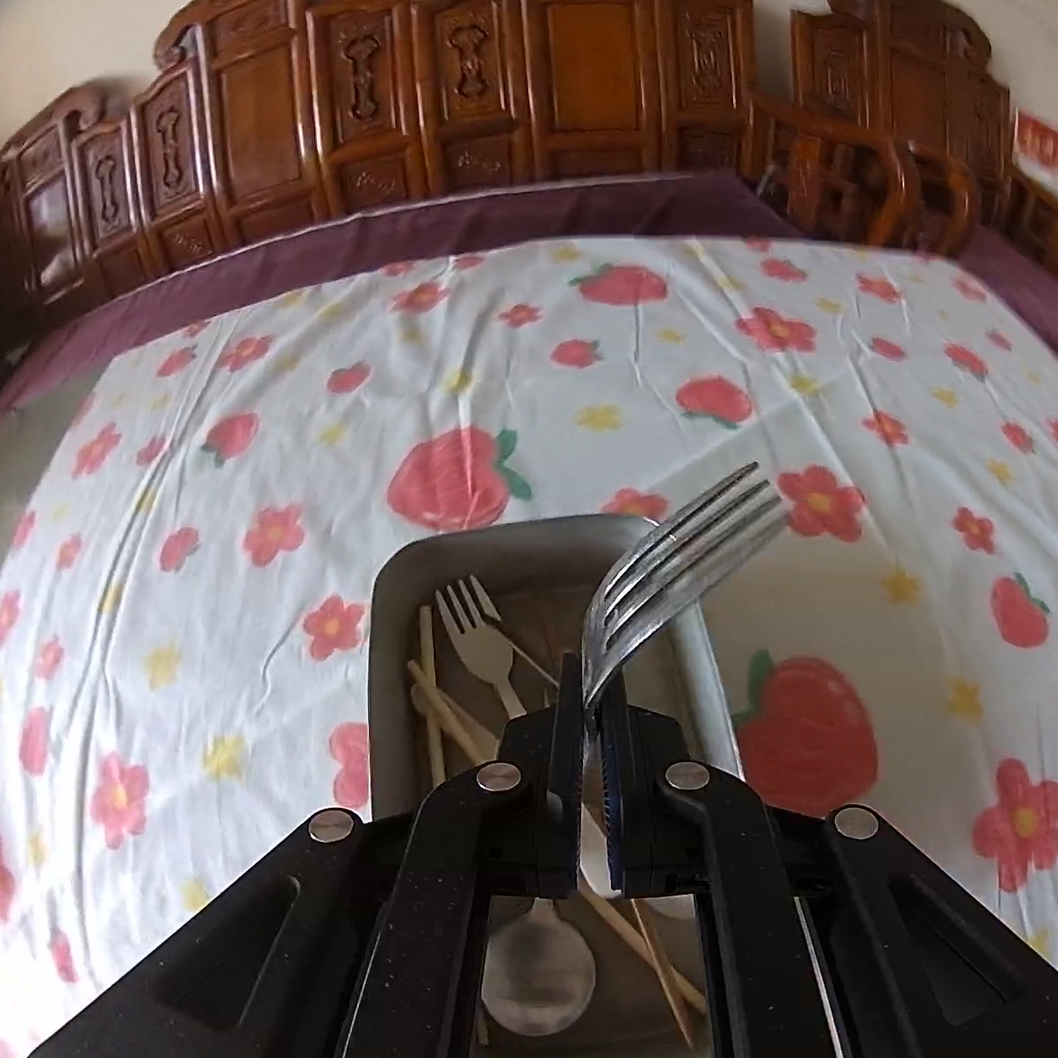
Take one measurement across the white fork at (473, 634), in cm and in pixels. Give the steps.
True size ~ 5.5 cm
Edge pixels: (441, 591), (513, 689)
Size in pixels = sqrt((513 - 441)**2 + (689 - 591)**2) = 122 px
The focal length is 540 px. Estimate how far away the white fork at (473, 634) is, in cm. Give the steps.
Depth = focal length * true size / size in pixels = 540 * 5.5 / 122 = 24.3 cm
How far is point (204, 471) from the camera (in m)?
0.312
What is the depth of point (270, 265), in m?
0.767
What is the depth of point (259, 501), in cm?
29.5
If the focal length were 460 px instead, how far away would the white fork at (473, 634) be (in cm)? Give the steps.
Depth = focal length * true size / size in pixels = 460 * 5.5 / 122 = 20.7 cm
